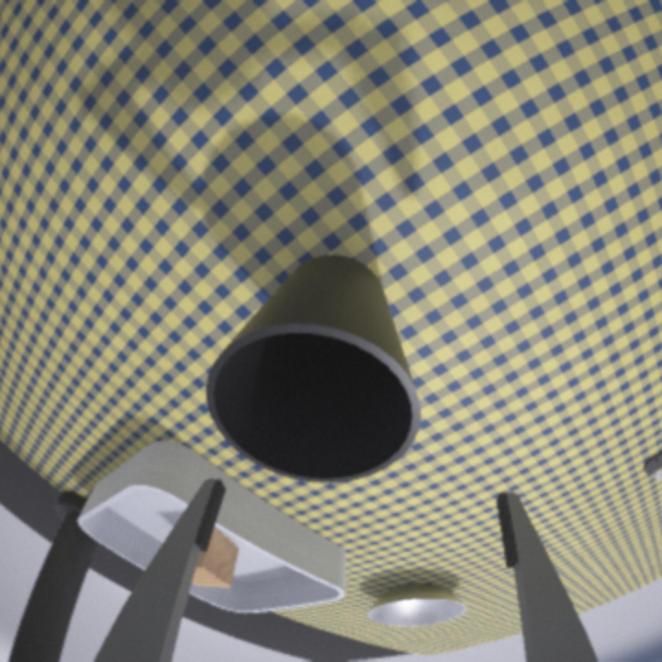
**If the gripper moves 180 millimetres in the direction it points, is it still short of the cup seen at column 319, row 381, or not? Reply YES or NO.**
NO.

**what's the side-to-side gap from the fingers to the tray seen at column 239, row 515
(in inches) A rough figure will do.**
4 inches to the left.

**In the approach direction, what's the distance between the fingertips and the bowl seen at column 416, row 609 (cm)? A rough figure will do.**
About 8 centimetres.

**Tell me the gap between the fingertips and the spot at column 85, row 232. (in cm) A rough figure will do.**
About 21 centimetres.

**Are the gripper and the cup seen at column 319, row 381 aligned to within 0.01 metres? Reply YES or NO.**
NO.

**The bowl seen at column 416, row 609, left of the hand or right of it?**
Right.

